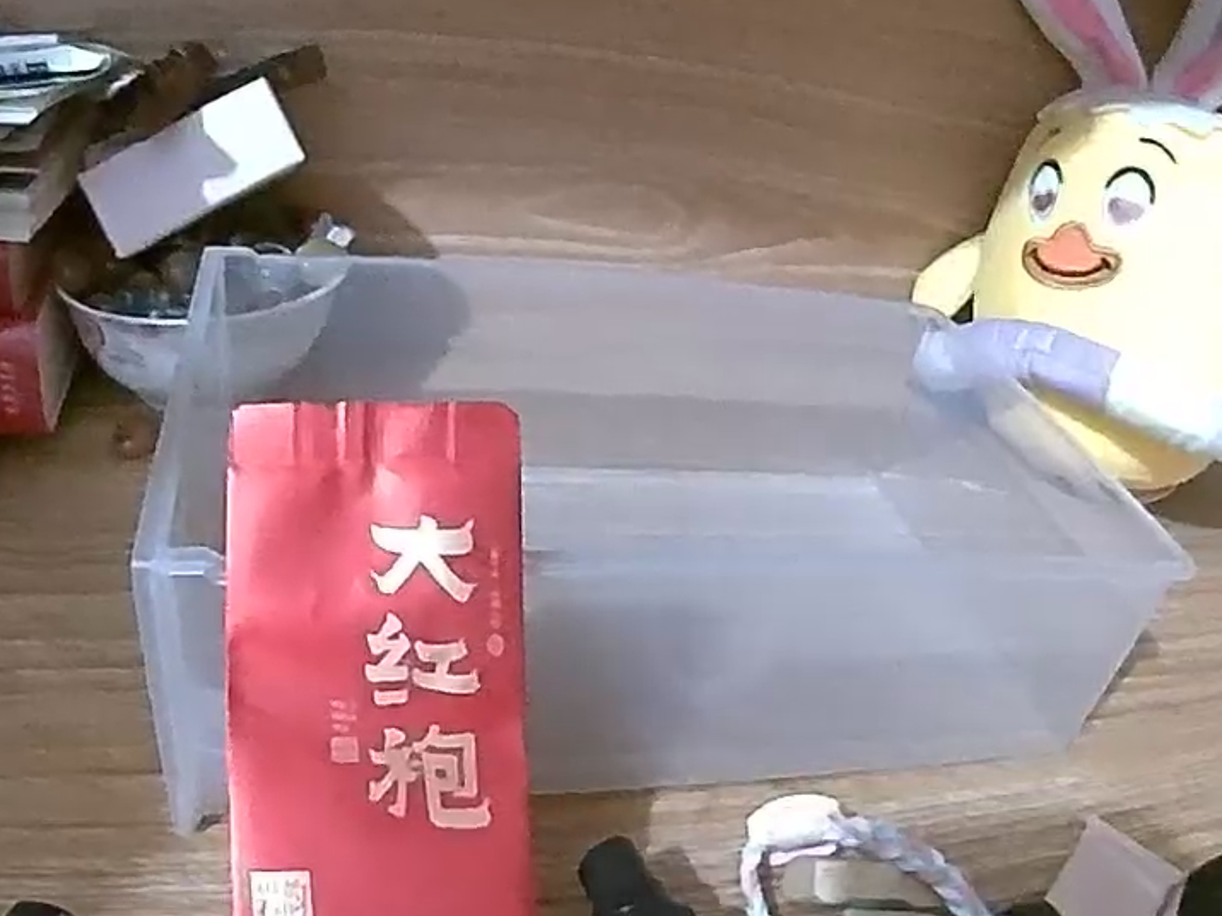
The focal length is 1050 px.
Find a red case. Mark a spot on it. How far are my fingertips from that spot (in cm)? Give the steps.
Where the fingertips would meet: at (533, 889), depth ≈ 13.1 cm
Red case: at (378, 523), depth ≈ 18.9 cm
Forward = object depth − fingertip depth = 18.9 − 13.1 = 5.8 cm
Right of the fingertips ≈ -2.8 cm
Down from the fingertips ≈ -5.1 cm
Total distance = √(forward² + right² + down²) = √(5.8² + (-2.8)² + (-5.1)²) = 8.2 cm
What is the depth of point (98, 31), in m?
0.33
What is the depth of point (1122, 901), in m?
0.24
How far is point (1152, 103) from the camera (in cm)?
34.7
